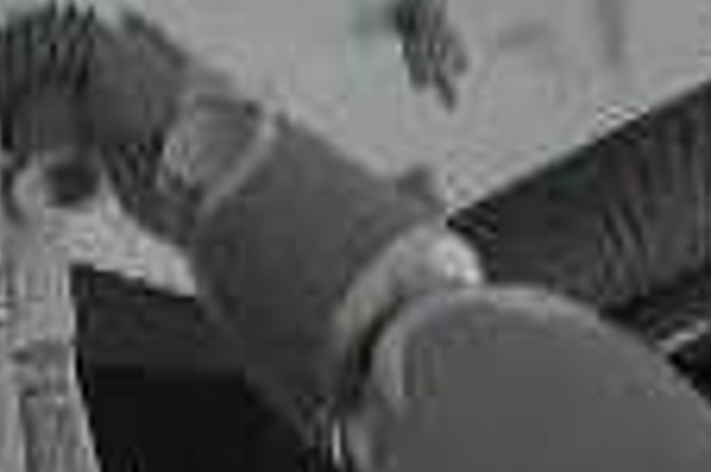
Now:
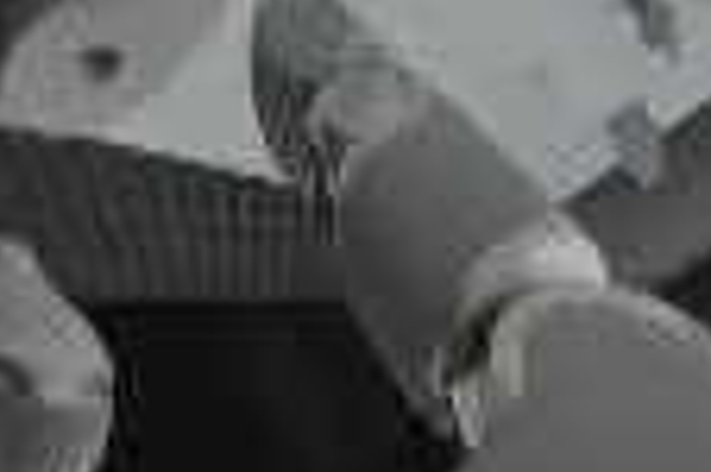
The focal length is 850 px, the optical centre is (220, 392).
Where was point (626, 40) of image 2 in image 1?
[389, 76]
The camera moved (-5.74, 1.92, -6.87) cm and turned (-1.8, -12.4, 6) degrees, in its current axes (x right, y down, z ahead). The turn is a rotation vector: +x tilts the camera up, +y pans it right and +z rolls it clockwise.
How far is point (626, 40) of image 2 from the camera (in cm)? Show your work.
Same point in image 1: (389, 76)
Lens distortion: too large to triangulate
Depth by eye ≈ 26.2 cm
